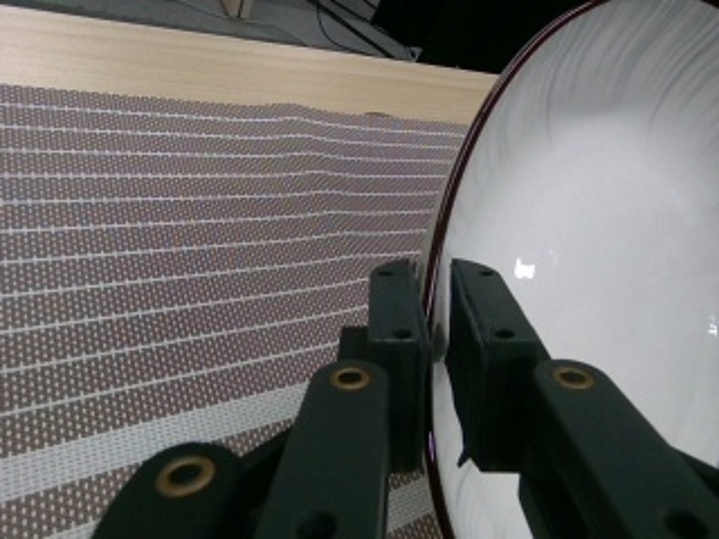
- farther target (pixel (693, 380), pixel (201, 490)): pixel (693, 380)
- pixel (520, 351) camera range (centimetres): 7.3
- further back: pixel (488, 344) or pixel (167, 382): pixel (167, 382)
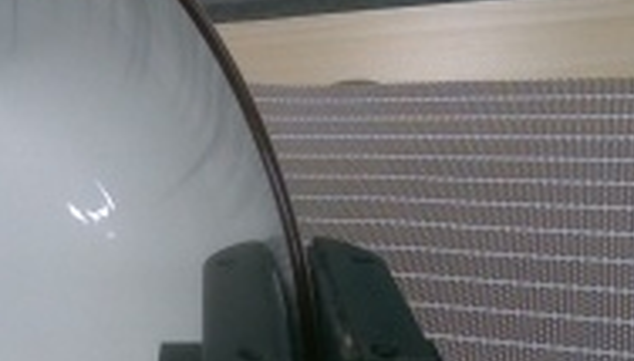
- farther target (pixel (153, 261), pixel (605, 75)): pixel (605, 75)
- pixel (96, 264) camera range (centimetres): 15.1
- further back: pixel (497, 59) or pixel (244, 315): pixel (497, 59)
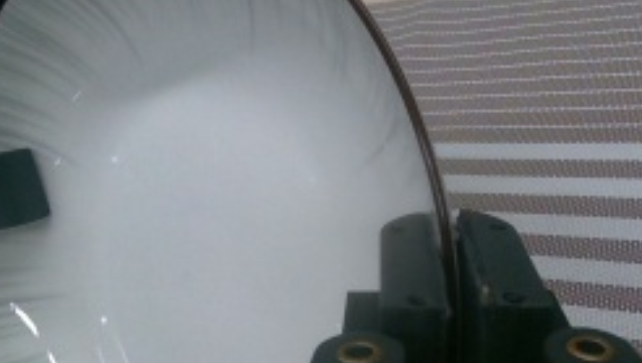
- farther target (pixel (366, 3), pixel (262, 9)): pixel (366, 3)
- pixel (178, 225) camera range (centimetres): 18.4
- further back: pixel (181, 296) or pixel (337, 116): pixel (181, 296)
